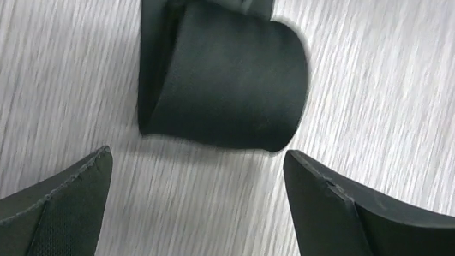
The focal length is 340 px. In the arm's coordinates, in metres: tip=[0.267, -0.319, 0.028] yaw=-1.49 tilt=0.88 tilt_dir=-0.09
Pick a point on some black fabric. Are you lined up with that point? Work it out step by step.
Black fabric: pixel (218, 96)
Where the gripper would land, going straight down: (195, 152)
Error right in the picture ≈ 0.000 m
Error up in the picture ≈ 0.025 m
Picture right, in the arm's axes = (cos(yaw), sin(yaw)) = (cos(-1.49), sin(-1.49)) = (0.081, -0.997)
Picture up, in the arm's axes = (-sin(yaw), cos(yaw)) = (0.997, 0.081)
Move = error right × picture right + error up × picture up = 0.000 × (0.081, -0.997) + 0.025 × (0.997, 0.081) = (0.025, 0.002) m
New position = tip + move = (0.267, -0.319) + (0.025, 0.002) = (0.292, -0.317) m
Distance to move = √(0.025² + 0.002²) = 0.025 m
Lined up (within 0.02 m)? 0.025 ≥ 0.02, so no
